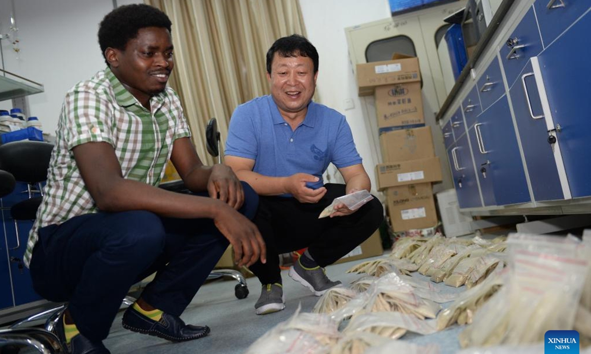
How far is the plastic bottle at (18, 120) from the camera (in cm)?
293.4
